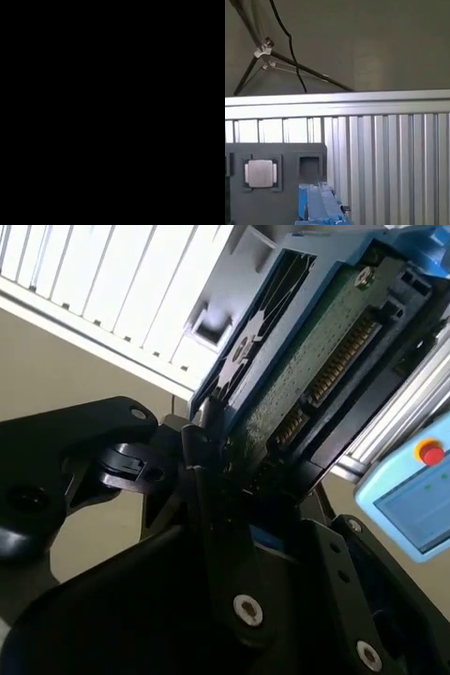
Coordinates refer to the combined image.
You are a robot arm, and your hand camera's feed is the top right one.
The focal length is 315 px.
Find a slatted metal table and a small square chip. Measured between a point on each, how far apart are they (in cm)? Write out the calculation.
Slatted metal table: pixel (439, 200), depth: about 50.3 cm
Small square chip: pixel (262, 173), depth: about 47.9 cm
Offset in the image plane: about 28.6 cm
Depth offset = 50.3 - 47.9 = 2.4 cm
Straight-line distance = sqrt(offset in the image plane^2 + depth offset^2) = sqrt(28.6^2 + 2.4^2) = 28.7 cm
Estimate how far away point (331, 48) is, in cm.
127.8
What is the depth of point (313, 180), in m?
0.490
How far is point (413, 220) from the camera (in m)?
0.504
